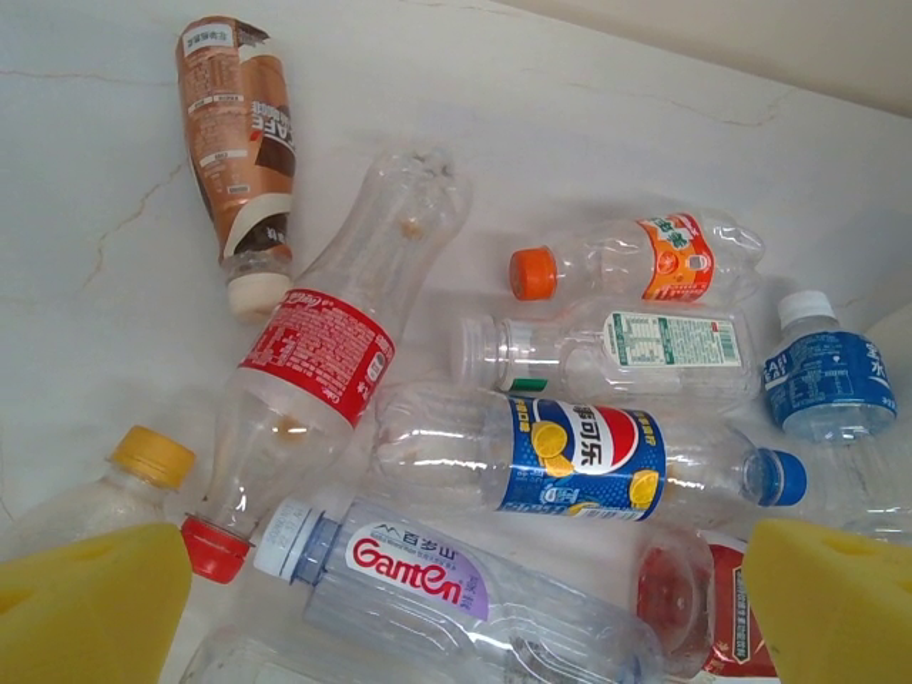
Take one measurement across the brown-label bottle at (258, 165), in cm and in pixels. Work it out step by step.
Physical size ≈ 5.2 cm
Opposite edges: (195, 174), (295, 161)
Size in the image = √((295 − 195)² + (174 − 161)²) = 101 px
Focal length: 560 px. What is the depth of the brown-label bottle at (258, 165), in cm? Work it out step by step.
Depth = focal length × physical size ÷ size in the image = 560 × 5.2 ÷ 101 = 28.8 cm
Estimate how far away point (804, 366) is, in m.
0.32
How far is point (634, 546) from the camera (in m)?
0.31
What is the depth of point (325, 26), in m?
0.40
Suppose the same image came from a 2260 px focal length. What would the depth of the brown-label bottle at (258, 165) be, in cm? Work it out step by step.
Depth = focal length × physical size ÷ size in the image = 2260 × 5.2 ÷ 101 = 116.4 cm
